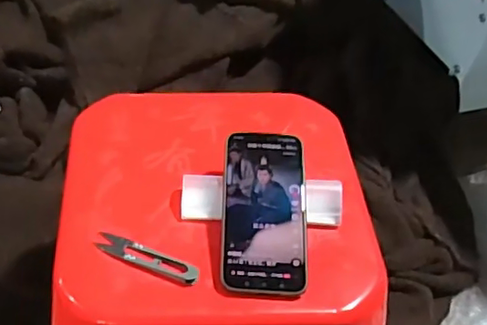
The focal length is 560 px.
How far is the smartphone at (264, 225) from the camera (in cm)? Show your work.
Edge pixels: (266, 133), (265, 295)
Real size parallel to the image plane ≈ 14.9 cm
Size in pixels = √((266 − 265)² + (295 − 133)²) = 162 px
Depth = focal length × real size ÷ size in pixels = 560 × 14.9 ÷ 162 = 51.5 cm
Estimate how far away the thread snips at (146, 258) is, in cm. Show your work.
Edge pixels: (99, 241), (197, 280)
Real size parallel to the image plane ≈ 9.6 cm
Size in pixels = √((197 − 99)² + (280 − 241)²) = 105 px
Depth = focal length × real size ÷ size in pixels = 560 × 9.6 ÷ 105 = 51.2 cm
